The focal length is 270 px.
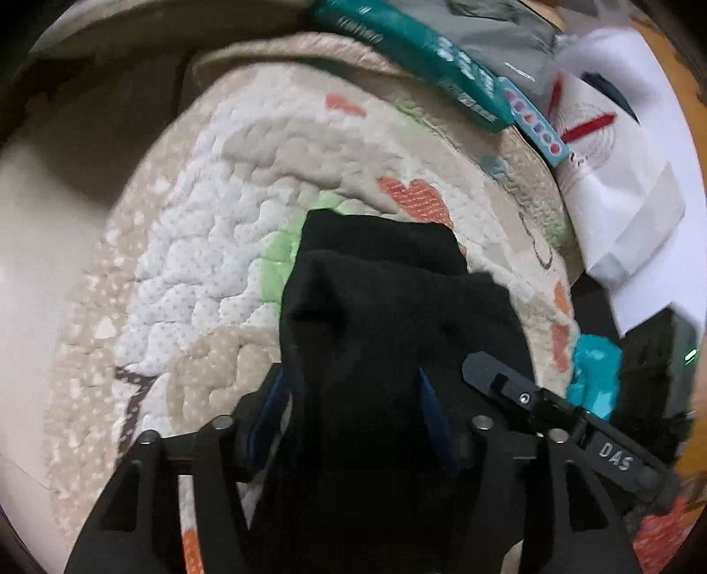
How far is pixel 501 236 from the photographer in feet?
0.99

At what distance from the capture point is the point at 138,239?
112mm

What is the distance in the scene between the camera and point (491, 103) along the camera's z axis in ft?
0.89

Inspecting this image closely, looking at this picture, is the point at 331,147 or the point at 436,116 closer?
the point at 331,147

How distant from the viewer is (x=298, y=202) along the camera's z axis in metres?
0.16

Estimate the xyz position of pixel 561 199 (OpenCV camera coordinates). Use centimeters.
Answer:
(46.0, -21.6, 43.9)

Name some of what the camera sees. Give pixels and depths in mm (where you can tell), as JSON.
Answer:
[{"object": "black pants", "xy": [389, 309]}, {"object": "quilted mat", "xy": [199, 247], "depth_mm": 123}]

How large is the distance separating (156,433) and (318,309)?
0.286ft

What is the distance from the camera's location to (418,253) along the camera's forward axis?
16.3 cm

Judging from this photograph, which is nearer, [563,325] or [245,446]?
[245,446]

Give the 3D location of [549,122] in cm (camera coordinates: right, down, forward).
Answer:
(42.4, -38.0, 37.7)

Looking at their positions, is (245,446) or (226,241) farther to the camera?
(226,241)

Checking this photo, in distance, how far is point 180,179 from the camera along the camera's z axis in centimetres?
12.9

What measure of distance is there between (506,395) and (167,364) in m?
0.16

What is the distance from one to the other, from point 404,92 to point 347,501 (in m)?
0.42

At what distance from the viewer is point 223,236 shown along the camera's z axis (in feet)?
0.43

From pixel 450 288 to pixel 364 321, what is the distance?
0.06m

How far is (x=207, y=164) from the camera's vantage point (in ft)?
0.45
